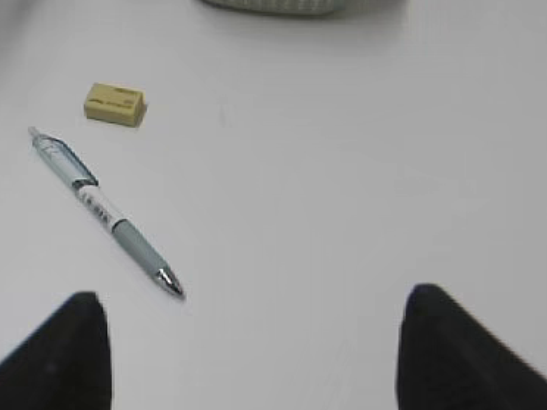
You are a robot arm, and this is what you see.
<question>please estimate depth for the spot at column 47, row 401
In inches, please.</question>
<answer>Its depth is about 3.5 inches.</answer>
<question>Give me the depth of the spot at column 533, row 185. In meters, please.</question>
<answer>Its depth is about 0.430 meters.</answer>
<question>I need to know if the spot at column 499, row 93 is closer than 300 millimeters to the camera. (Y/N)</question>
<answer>N.</answer>
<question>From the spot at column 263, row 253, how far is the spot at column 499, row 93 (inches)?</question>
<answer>7.9 inches or so.</answer>
